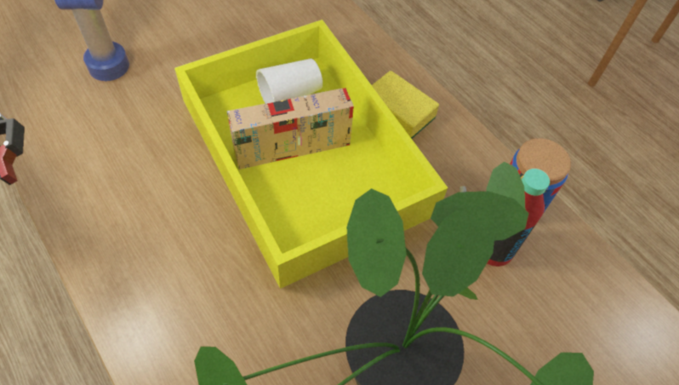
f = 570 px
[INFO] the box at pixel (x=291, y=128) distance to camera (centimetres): 83.3
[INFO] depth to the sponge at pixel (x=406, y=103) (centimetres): 92.5
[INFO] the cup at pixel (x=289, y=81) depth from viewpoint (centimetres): 89.8
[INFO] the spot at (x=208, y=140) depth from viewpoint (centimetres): 86.2
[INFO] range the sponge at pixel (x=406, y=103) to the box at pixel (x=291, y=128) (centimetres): 20.7
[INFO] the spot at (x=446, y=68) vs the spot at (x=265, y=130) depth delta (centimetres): 121.5
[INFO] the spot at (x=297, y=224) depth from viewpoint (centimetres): 83.2
